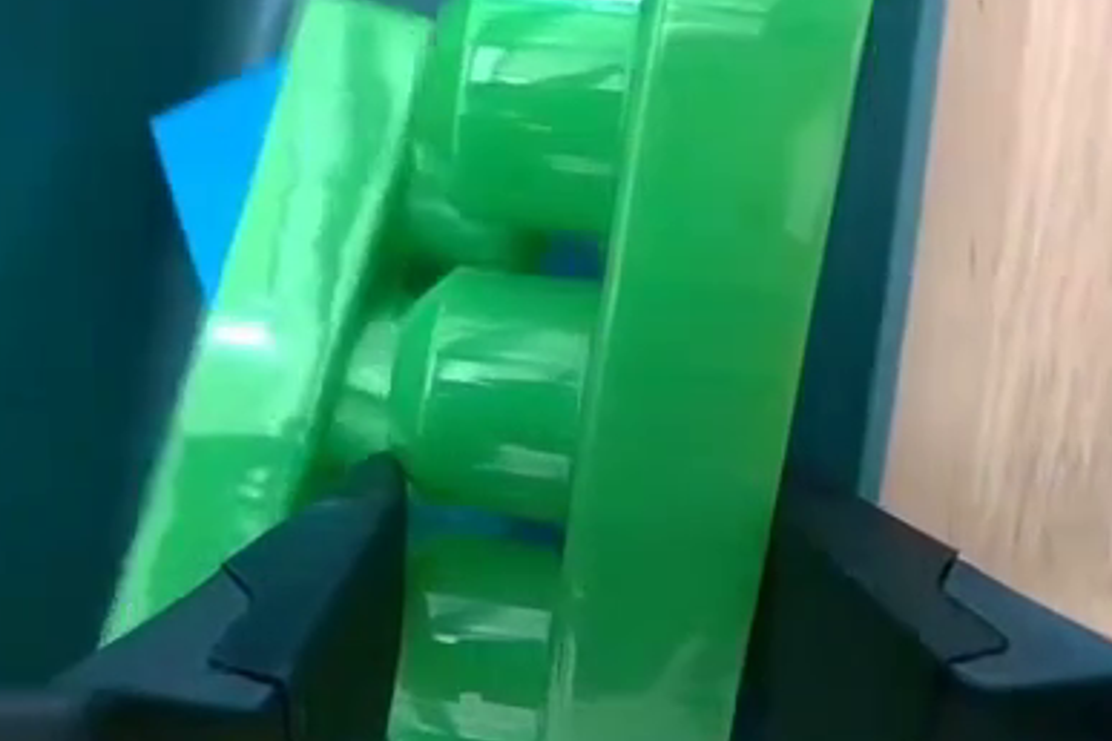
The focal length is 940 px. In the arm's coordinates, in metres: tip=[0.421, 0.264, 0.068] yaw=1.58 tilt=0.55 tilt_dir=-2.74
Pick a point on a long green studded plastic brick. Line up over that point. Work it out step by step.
Long green studded plastic brick: pixel (673, 363)
Spot straight below the gripper: (553, 505)
Gap right in the image ~ 0.014 m
Gap up in the image ~ 0.014 m
Image right, in the arm's axes = (cos(yaw), sin(yaw)) = (cos(1.58), sin(1.58)) = (-0.009, 1.000)
Image up, in the arm's axes = (-sin(yaw), cos(yaw)) = (-1.000, -0.009)
Move = gap right * image right + gap up * image up = 0.014 * (-0.009, 1.000) + 0.014 * (-1.000, -0.009) = (-0.014, 0.014) m
New position = tip + move = (0.421, 0.264) + (-0.014, 0.014) = (0.407, 0.278) m
Length of the move = sqrt((-0.014)**2 + 0.014**2) = 0.01980 m
Lined up before the move (within 0.02 m)? 0.01980 < 0.02, so yes
